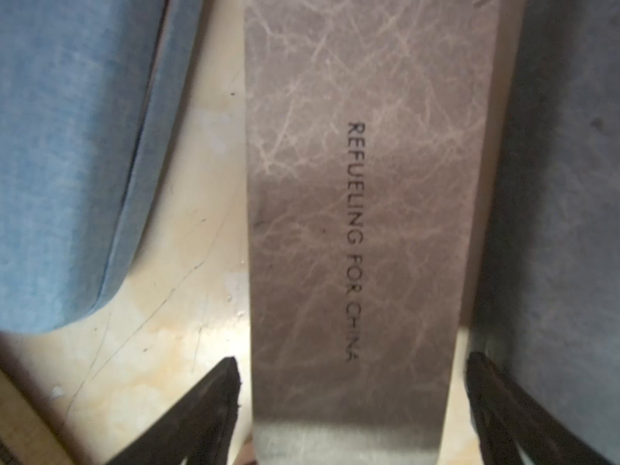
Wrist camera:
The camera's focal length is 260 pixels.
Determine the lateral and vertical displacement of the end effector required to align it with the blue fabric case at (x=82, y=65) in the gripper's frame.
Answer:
left: 0.072 m, up: 0.094 m
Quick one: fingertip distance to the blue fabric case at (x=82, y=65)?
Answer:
0.120 m
